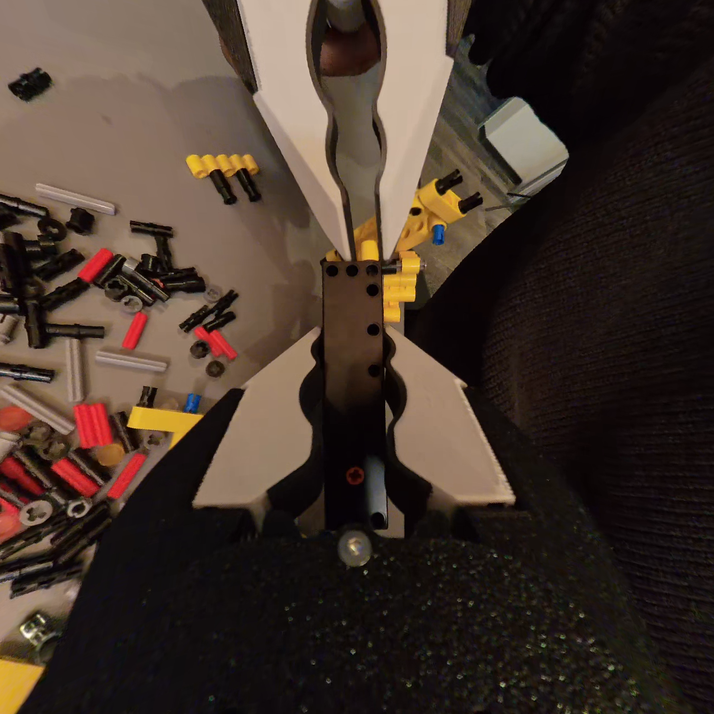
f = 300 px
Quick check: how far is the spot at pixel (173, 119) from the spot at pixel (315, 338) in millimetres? 148 mm
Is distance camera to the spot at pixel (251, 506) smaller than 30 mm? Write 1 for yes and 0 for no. 0
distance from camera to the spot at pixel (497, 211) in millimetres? 2438 mm
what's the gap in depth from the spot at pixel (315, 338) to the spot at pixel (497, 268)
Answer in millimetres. 137 mm
